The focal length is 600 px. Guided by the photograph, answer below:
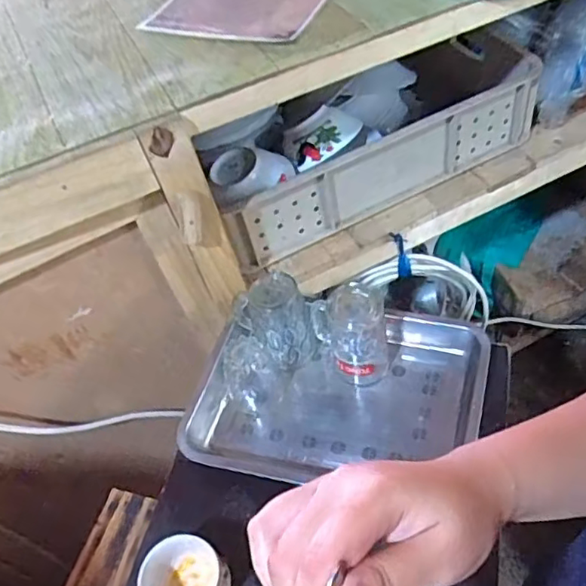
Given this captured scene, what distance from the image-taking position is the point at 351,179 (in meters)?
0.92

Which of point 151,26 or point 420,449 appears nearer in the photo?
point 420,449

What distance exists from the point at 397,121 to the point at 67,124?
653 mm

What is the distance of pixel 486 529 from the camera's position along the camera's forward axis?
0.26m

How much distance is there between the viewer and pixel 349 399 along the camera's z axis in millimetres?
754

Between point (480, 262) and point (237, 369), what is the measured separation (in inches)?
37.91

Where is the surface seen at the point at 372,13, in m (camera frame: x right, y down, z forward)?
(0.101, -0.344, 0.756)

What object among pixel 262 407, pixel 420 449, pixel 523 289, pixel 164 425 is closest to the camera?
pixel 420 449

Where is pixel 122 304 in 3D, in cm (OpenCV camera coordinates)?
(-23.0, 1.8, 84.7)

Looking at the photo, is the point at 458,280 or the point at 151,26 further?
the point at 458,280

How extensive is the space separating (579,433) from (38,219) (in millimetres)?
595

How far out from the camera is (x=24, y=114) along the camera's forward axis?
0.71m

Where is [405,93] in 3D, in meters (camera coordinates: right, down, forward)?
(0.219, -0.380, 1.149)

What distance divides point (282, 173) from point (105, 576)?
610mm

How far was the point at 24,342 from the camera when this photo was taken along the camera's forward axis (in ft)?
2.69

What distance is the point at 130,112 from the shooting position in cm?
68.6

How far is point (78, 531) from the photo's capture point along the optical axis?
43.84 inches

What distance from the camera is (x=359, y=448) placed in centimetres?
70.2

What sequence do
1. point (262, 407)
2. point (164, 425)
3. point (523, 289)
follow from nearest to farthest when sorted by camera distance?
1. point (262, 407)
2. point (164, 425)
3. point (523, 289)

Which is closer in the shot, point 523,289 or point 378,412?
point 378,412

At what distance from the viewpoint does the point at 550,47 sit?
43.32 inches

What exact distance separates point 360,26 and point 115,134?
31.8cm

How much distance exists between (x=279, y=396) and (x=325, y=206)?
31.7cm
